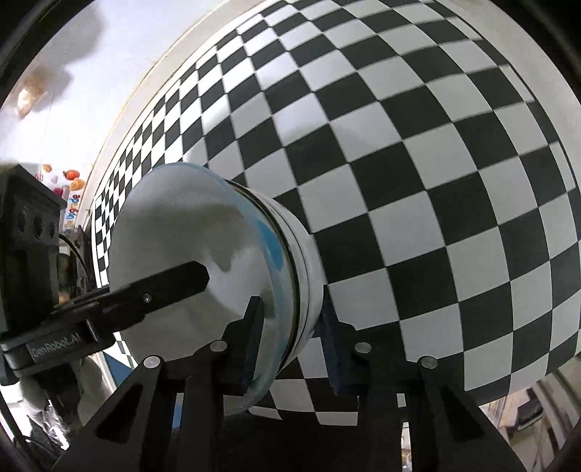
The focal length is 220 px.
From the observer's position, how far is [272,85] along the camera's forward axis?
0.179 meters

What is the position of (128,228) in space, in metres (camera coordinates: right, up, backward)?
(-0.129, 0.015, -0.142)

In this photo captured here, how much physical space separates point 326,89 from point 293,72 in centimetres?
4.6

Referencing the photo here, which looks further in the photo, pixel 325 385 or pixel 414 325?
pixel 325 385

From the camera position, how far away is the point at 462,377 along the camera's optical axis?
11.3cm

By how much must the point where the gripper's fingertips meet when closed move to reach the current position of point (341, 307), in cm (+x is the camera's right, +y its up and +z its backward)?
(3.5, -0.8, -3.0)

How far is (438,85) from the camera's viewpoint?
0.111m

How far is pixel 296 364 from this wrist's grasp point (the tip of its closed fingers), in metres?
0.082

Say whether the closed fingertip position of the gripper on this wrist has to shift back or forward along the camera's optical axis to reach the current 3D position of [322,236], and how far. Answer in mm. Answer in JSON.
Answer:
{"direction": "forward", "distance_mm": 35}

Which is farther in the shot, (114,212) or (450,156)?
(114,212)

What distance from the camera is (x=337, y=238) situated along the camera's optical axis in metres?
0.159

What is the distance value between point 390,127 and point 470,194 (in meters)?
0.073

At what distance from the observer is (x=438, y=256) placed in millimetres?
126

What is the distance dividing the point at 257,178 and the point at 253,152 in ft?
0.086

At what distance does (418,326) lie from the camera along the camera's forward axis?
0.435 feet

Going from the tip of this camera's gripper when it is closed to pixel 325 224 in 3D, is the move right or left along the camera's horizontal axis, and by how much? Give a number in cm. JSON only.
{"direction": "right", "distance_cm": 2.3}

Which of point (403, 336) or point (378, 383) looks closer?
point (378, 383)

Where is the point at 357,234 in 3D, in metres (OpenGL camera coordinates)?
(0.045, 0.009, -0.152)

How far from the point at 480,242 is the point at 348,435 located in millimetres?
200

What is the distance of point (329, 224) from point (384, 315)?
77mm

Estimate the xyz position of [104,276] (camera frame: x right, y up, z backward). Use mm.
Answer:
(-510, -80, -449)

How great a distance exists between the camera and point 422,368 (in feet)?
0.206

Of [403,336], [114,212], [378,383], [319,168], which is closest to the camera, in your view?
[378,383]

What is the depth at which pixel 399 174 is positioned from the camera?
135 millimetres

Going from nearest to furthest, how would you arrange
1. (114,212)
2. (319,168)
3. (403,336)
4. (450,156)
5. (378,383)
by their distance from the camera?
(378,383)
(450,156)
(403,336)
(319,168)
(114,212)

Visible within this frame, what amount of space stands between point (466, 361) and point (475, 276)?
6.5 centimetres

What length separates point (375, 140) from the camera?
141 mm
